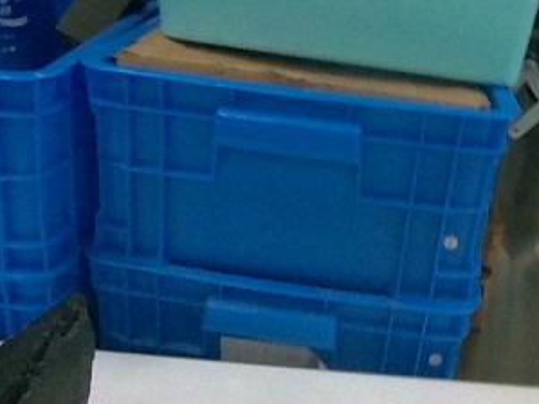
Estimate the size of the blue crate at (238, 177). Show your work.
Physical span ~ 29.3 cm
Opposite edges: (99, 167), (489, 195)
Span in the image = sqrt((489 - 99)**2 + (195 - 167)**2) = 391 px
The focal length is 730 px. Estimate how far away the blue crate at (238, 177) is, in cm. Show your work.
Depth = focal length * physical span / span in the image = 730 * 29.3 / 391 = 54.7 cm
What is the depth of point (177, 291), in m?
0.574
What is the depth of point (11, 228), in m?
0.525
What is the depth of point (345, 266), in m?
0.560
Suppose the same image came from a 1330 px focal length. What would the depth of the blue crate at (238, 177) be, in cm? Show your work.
Depth = focal length * physical span / span in the image = 1330 * 29.3 / 391 = 99.7 cm
